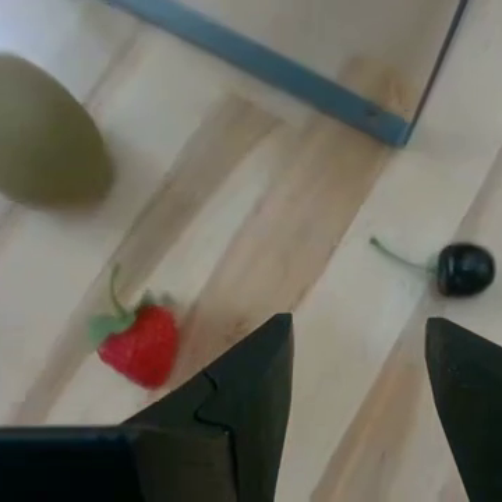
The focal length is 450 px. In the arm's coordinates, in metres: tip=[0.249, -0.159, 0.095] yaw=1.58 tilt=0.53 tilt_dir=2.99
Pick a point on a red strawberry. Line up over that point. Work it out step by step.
Red strawberry: pixel (141, 343)
Where the gripper would land: (324, 335)
Gap right in the image ≈ -0.073 m
Gap up in the image ≈ -0.003 m
Image right, in the arm's axes = (cos(yaw), sin(yaw)) = (cos(1.58), sin(1.58)) = (-0.009, 1.000)
Image up, in the arm's axes = (-sin(yaw), cos(yaw)) = (-1.000, -0.009)
Move = gap right · image right + gap up · image up = -0.073 · (-0.009, 1.000) + (-0.003) · (-1.000, -0.009) = (0.004, -0.073) m
Goal = tip + move = (0.249, -0.159) + (0.004, -0.073) = (0.253, -0.232) m
Length of the move = √(0.004² + (-0.073)²) = 0.073 m
Lined up before moving (within 0.02 m)? 0.073 ≥ 0.02, so no
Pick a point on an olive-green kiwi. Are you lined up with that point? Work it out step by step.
Olive-green kiwi: pixel (20, 128)
Where the gripper would land: (324, 335)
Gap right in the image ≈ -0.121 m
Gap up in the image ≈ 0.078 m
Image right, in the arm's axes = (cos(yaw), sin(yaw)) = (cos(1.58), sin(1.58)) = (-0.009, 1.000)
Image up, in the arm's axes = (-sin(yaw), cos(yaw)) = (-1.000, -0.009)
Move = gap right · image right + gap up · image up = -0.121 · (-0.009, 1.000) + 0.078 · (-1.000, -0.009) = (-0.077, -0.122) m
Goal = tip + move = (0.249, -0.159) + (-0.077, -0.122) = (0.172, -0.281) m
Length of the move = √((-0.077)² + (-0.122)²) = 0.144 m
Lined up (within 0.02 m)? 0.144 ≥ 0.02, so no
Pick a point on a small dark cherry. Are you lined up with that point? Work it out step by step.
Small dark cherry: pixel (463, 268)
Where the gripper would land: (324, 335)
Gap right in the image ≈ 0.056 m
Gap up in the image ≈ 0.026 m
Image right, in the arm's axes = (cos(yaw), sin(yaw)) = (cos(1.58), sin(1.58)) = (-0.009, 1.000)
Image up, in the arm's axes = (-sin(yaw), cos(yaw)) = (-1.000, -0.009)
Move = gap right · image right + gap up · image up = 0.056 · (-0.009, 1.000) + 0.026 · (-1.000, -0.009) = (-0.027, 0.056) m
Goal = tip + move = (0.249, -0.159) + (-0.027, 0.056) = (0.222, -0.103) m
Length of the move = √((-0.027)² + 0.056²) = 0.062 m
Lined up (within 0.02 m)? 0.062 ≥ 0.02, so no
